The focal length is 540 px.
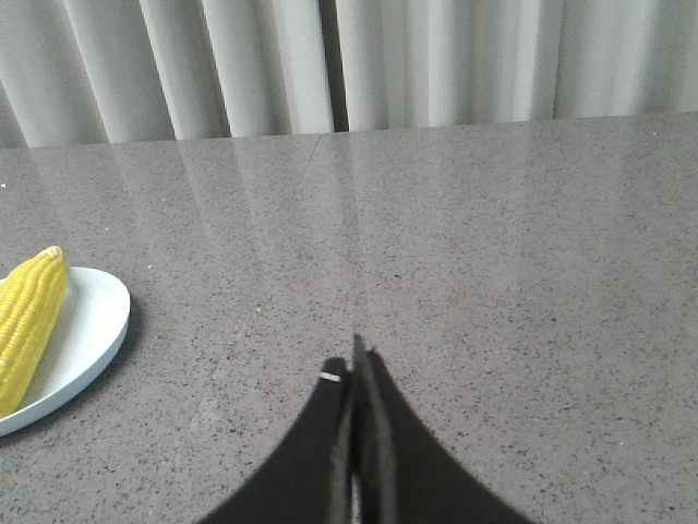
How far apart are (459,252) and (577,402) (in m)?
0.178

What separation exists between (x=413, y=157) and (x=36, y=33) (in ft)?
1.872

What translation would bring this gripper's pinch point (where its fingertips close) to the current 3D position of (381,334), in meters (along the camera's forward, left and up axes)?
(0.275, -0.023, -0.030)

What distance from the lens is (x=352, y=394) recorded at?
0.094 m

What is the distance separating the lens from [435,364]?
361 mm

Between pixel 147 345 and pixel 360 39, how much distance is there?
0.497 m

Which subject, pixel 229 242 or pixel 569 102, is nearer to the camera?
pixel 229 242

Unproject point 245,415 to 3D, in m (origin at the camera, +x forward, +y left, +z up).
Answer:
(0.339, 0.063, -0.104)

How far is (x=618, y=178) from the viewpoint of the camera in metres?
0.562

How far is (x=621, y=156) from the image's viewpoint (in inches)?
23.82

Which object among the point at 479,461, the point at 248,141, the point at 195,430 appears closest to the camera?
the point at 479,461

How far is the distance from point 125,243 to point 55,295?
134mm

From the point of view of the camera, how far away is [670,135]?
0.642 meters

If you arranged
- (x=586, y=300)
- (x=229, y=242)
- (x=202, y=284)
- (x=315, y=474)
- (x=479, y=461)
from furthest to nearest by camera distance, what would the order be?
(x=229, y=242)
(x=202, y=284)
(x=586, y=300)
(x=479, y=461)
(x=315, y=474)

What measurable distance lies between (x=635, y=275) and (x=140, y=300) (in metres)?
0.403

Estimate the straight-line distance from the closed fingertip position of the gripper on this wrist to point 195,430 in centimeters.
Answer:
25.0

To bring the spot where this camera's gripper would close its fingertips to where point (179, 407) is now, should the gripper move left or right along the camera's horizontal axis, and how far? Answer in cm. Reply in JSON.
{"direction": "left", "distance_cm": 11.1}

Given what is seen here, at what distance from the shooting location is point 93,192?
67.1cm

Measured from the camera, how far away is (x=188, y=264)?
50.1cm

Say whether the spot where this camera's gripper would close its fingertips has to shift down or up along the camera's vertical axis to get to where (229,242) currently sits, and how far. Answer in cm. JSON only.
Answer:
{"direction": "up", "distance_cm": 3.8}

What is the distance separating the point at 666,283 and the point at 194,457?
0.357 metres

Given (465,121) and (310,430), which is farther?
(465,121)

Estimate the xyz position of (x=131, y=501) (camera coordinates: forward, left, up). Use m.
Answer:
(0.296, 0.117, -0.138)

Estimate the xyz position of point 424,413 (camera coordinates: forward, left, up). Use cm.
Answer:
(32.7, -4.8, -9.9)

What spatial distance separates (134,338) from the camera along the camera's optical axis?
0.417 metres

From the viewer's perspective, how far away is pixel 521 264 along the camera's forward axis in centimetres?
44.7

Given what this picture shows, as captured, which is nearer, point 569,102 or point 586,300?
point 586,300
